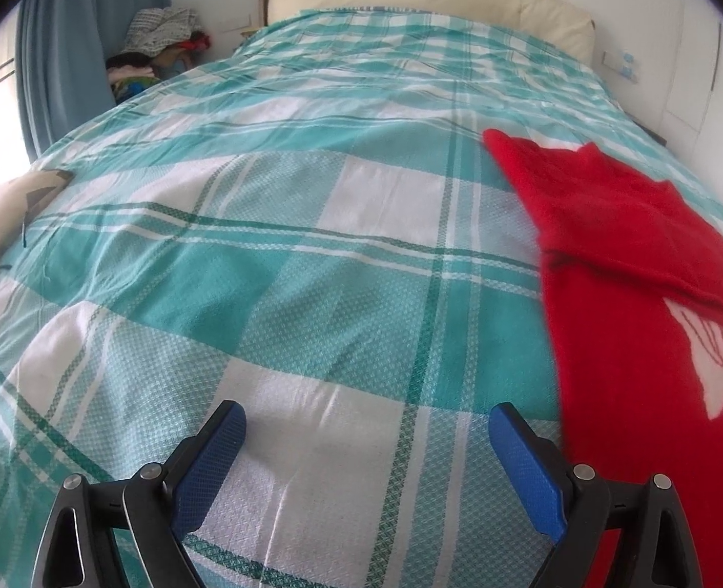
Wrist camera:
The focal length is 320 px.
Comparing pixel [291, 196] and pixel [554, 416], the smaller distance from the camera belongs to pixel [554, 416].
Comparing pixel [156, 349] and pixel [486, 314], the smaller distance from the camera belongs to pixel [156, 349].
Comparing pixel [518, 347] and pixel [295, 174], the smaller distance from the camera belongs to pixel [518, 347].
The z-distance from the camera to pixel [461, 445] is 10.3 cm.
